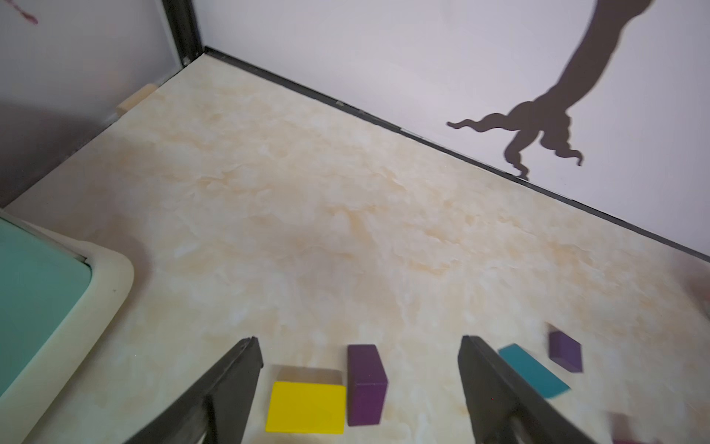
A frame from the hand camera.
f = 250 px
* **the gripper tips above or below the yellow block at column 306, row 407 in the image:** above
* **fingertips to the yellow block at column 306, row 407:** 142 millimetres
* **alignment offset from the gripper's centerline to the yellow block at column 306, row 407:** left by 40 millimetres and down by 128 millimetres
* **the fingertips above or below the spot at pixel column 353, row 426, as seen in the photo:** above
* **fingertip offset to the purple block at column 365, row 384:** right by 6 millimetres, down by 119 millimetres and forward by 59 millimetres
